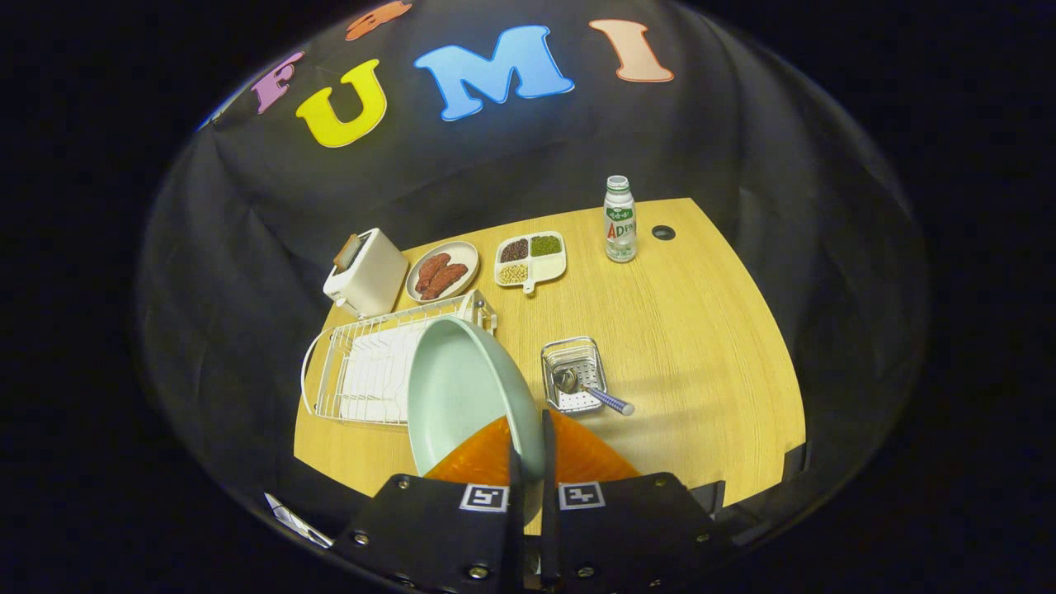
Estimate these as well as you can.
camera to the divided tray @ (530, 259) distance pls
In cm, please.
Around 57.1 centimeters.
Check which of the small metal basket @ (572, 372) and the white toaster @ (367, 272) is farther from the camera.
The white toaster.
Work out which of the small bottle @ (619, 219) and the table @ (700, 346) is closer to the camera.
The table.
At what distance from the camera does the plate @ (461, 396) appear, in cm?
Around 20.5 centimeters.
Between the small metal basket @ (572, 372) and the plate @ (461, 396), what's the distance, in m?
Around 0.202 meters.
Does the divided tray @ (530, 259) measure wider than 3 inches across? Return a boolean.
True
